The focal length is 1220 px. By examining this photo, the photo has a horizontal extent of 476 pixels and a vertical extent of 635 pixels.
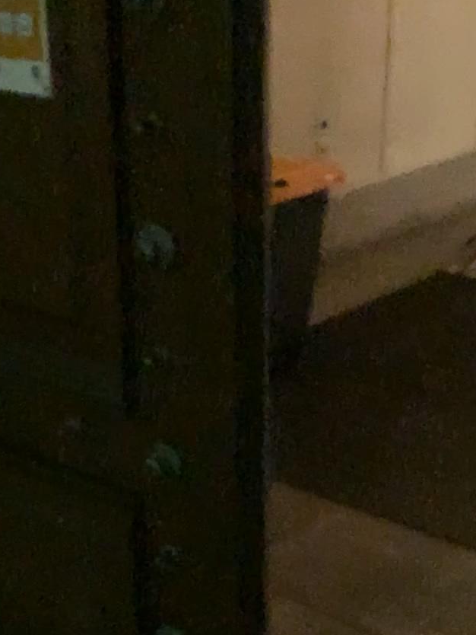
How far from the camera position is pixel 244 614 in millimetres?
1624

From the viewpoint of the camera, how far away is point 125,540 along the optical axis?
1.78m

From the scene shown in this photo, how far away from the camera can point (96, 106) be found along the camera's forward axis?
5.28ft

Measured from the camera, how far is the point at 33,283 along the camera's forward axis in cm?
176

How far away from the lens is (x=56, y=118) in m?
1.65

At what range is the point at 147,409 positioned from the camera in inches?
65.7

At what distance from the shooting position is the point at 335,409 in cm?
382
